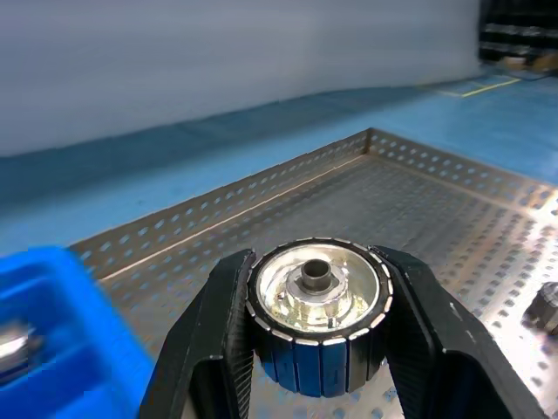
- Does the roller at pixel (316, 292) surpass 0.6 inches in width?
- yes
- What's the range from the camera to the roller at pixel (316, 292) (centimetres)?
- 7.8 centimetres
